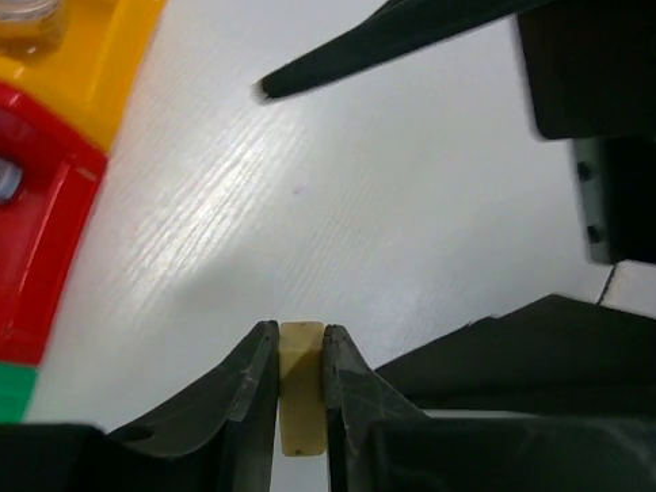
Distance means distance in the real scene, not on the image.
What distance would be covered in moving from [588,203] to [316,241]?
22.4cm

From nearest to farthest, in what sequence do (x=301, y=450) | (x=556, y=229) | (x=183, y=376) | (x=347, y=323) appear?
(x=301, y=450)
(x=183, y=376)
(x=347, y=323)
(x=556, y=229)

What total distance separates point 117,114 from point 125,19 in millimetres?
53

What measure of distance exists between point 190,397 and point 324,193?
0.948 ft

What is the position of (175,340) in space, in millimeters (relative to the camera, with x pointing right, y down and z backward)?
(-92, 57, -316)

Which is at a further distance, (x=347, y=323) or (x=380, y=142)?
(x=380, y=142)

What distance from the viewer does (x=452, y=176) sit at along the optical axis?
0.414m

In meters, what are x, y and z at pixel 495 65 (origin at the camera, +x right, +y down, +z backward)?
(0.140, -0.150, -0.451)

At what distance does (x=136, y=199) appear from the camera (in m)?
0.324

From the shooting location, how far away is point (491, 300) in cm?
40.6

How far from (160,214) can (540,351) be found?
0.251 metres

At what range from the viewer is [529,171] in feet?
1.455

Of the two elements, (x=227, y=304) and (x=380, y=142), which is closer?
(x=227, y=304)

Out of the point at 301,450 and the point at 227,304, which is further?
the point at 227,304

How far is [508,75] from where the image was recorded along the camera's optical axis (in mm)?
454

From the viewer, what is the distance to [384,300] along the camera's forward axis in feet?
1.222

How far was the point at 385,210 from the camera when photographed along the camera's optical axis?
386 millimetres

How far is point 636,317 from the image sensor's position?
0.479 feet

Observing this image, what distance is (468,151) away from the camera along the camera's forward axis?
1.391 feet

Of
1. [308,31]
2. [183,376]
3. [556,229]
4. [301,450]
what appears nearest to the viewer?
[301,450]

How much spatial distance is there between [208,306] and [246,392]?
0.243m

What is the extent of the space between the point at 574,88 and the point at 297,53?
278mm

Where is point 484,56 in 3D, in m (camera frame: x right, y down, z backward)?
(0.130, -0.157, -0.449)
